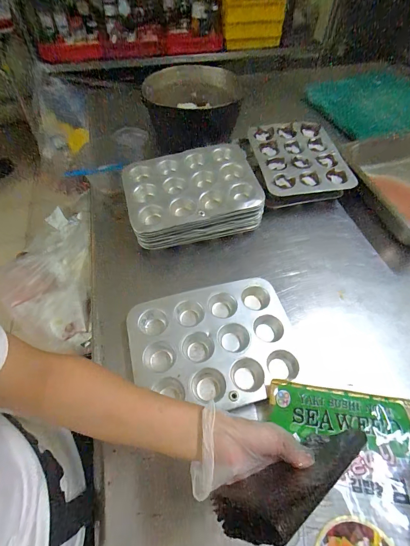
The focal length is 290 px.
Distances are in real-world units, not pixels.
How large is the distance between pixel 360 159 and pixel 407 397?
0.547 meters

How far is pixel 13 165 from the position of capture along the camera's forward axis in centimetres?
172.2

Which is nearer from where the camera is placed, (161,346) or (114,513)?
(114,513)

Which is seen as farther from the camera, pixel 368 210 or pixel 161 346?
pixel 368 210

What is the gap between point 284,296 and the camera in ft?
1.692

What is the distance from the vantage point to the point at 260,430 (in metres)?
0.284

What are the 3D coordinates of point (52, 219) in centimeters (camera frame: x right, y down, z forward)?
(-68.7, -24.1, 131.5)

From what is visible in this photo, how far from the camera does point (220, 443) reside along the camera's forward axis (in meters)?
0.274

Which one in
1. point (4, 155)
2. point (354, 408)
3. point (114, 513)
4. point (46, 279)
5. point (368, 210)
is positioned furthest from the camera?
point (4, 155)

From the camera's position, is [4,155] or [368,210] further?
[4,155]

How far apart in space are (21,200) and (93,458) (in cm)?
171.4

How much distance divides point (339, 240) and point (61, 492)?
590 mm

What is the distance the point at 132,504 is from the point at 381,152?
84.3 cm

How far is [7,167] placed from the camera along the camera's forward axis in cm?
170.4

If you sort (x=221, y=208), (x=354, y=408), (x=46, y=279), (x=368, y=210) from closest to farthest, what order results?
(x=354, y=408) < (x=221, y=208) < (x=368, y=210) < (x=46, y=279)

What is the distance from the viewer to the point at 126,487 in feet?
1.133

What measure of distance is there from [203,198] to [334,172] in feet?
0.979

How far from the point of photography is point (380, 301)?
0.496 meters

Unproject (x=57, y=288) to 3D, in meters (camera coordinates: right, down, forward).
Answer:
(-0.598, 0.061, 1.186)

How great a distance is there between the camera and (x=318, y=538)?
1.058ft

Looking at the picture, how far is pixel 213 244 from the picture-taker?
1.208 metres

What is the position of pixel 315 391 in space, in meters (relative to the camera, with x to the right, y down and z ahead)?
(0.152, 0.162, 0.399)

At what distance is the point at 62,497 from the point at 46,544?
1.96 inches
